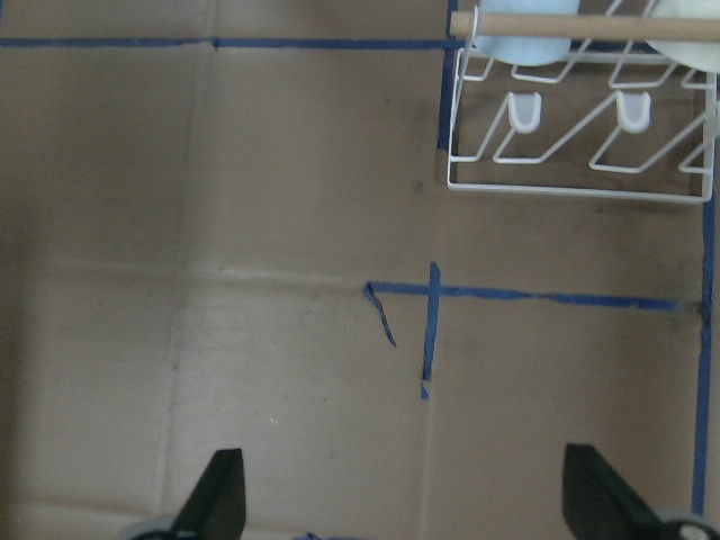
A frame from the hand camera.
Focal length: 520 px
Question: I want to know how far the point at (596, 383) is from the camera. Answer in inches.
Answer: Somewhere near 18.2 inches.

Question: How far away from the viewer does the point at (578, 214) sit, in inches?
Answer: About 18.7 inches from the camera.

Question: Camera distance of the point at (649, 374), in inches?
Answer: Depth: 18.1 inches.

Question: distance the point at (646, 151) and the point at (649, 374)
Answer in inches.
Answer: 7.9 inches or so.

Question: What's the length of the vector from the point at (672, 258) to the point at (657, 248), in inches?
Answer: Roughly 0.6 inches in a straight line.

